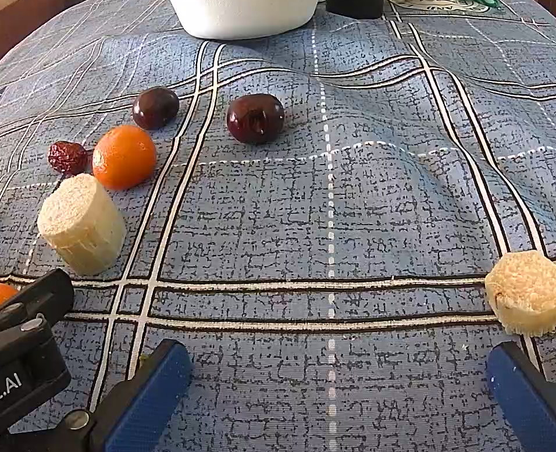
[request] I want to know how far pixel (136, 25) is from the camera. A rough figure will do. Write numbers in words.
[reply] Thirty-eight centimetres.
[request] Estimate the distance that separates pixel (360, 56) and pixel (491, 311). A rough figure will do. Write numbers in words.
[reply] Eighteen centimetres.
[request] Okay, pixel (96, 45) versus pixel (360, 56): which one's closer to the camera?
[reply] Pixel (360, 56).
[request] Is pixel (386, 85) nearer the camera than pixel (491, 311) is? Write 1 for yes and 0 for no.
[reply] 0
